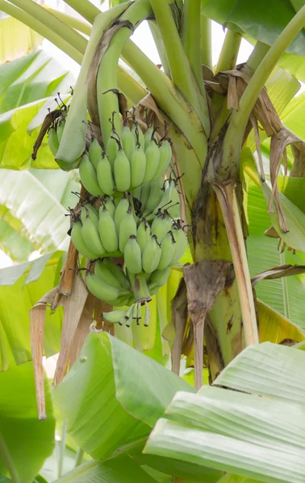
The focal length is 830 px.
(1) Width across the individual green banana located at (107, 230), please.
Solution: Just about 3.5 centimeters.
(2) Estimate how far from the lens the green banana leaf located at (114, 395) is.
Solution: Depth: 174.3 centimeters.
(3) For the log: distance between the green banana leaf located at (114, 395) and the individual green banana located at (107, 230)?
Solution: Estimated: 34.7 centimeters.
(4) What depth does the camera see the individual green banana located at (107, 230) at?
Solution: Looks like 175.4 centimeters.
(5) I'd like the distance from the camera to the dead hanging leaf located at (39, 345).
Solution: Its depth is about 189.1 centimeters.
